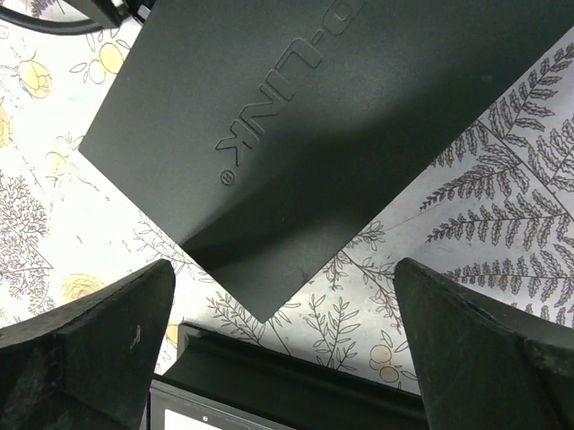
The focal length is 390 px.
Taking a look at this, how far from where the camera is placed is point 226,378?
0.544ft

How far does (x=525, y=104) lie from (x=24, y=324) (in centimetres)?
15.4

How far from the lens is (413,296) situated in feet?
0.423

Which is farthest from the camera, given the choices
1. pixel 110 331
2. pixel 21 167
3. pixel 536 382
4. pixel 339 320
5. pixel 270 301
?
pixel 21 167

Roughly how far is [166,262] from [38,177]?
0.103 metres

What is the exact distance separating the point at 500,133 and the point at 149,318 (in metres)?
0.130

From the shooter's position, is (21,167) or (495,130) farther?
(21,167)

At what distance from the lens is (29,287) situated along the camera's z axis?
21.8 cm

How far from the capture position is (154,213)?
0.147 metres

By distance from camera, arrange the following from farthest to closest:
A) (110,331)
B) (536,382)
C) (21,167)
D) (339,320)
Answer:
(21,167) > (339,320) > (110,331) > (536,382)

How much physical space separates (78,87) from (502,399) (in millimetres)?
190

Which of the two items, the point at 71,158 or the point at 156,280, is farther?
the point at 71,158

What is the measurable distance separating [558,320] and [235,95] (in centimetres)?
14.0

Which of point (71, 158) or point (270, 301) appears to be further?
point (71, 158)

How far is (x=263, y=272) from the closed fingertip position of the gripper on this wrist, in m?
0.011

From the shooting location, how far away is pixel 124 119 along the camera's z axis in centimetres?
13.9

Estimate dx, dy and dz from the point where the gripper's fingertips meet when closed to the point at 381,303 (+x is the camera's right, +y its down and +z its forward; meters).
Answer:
(0.040, 0.016, 0.010)

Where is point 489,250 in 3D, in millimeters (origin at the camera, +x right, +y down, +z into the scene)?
(74, 13, 141)

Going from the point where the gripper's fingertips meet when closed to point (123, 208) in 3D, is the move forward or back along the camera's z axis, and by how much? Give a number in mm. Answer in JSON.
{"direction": "forward", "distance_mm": 34}

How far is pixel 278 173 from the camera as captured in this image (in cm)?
12.9

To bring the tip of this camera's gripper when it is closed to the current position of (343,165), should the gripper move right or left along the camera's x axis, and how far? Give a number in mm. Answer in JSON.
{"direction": "right", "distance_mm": 19}

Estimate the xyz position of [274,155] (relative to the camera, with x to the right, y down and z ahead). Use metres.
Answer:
(-0.004, -0.020, 0.128)

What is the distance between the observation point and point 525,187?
0.432 feet

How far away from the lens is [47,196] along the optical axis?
0.639ft

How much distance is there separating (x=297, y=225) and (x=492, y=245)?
0.072 metres

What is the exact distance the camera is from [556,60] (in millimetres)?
119

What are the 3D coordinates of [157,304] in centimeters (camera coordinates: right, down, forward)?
(-4.4, 3.0, 12.9)
